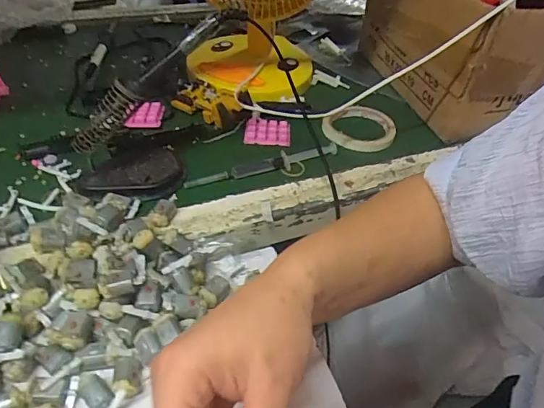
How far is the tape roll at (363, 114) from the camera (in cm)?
61.8
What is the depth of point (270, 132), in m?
0.59
